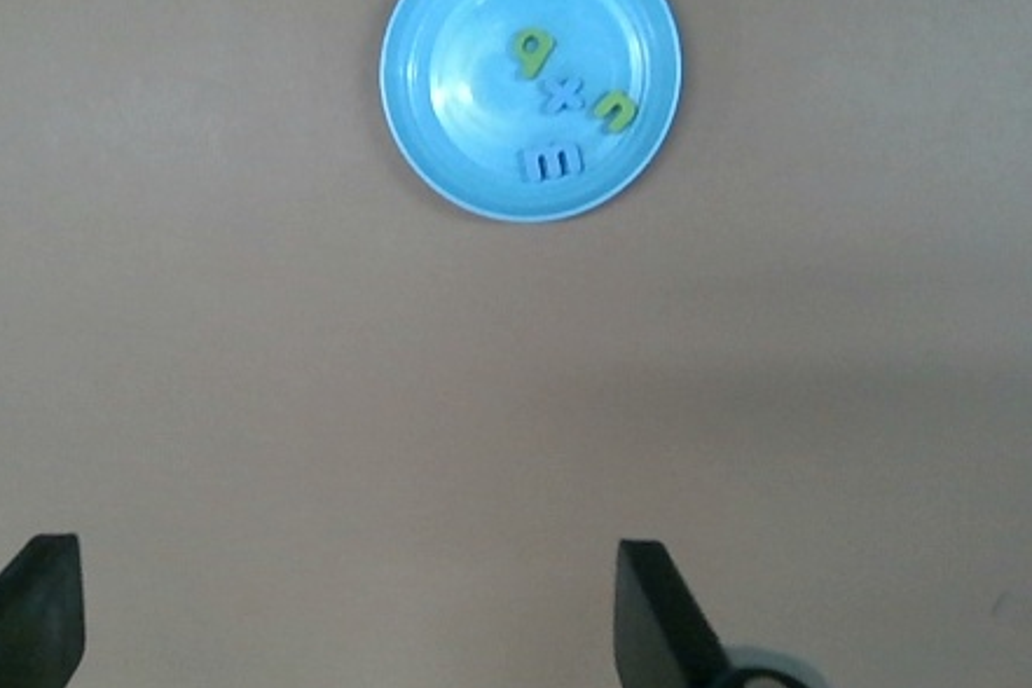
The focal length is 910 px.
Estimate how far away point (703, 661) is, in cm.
11.4
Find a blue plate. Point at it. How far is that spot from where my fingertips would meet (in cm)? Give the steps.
Where the fingertips would meet: pixel (348, 591), depth ≈ 16.4 cm
Blue plate: pixel (459, 120), depth ≈ 63.2 cm
Ahead = object depth − fingertip depth = 63.2 − 16.4 = 46.8 cm
Right of the fingertips ≈ 4.8 cm
Down from the fingertips ≈ -15.1 cm
Straight-line distance = √(ahead² + right² + down²) = √(46.8² + 4.8² + (-15.1)²) = 49.4 cm
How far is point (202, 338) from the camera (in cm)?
67.2
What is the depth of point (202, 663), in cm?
69.6
